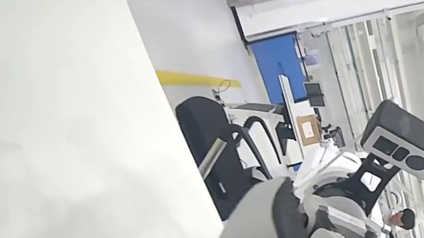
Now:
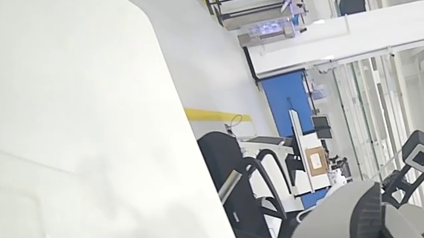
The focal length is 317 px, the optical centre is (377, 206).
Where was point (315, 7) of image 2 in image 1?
out of view
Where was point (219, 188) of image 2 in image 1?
[201, 158]
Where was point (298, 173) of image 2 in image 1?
[289, 142]
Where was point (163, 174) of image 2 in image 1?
[129, 142]
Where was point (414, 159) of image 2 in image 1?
moved
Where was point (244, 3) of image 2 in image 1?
out of view
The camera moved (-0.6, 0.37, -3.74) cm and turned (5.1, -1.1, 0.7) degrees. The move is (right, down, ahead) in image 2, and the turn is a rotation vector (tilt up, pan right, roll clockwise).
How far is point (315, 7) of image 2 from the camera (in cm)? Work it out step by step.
Same point in image 1: out of view, so can't triangulate
Estimated depth ≈ 477.1 cm
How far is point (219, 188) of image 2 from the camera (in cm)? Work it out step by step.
Same point in image 1: (201, 158)
Lens distortion: small
Without the rotation = (201, 158) rotated by (-5.1, 1.1, -0.7) degrees = (210, 189)
Shift in x = 210 - 219 = -9 px, too small to triangulate
Estimated depth ≈ 110.4 cm
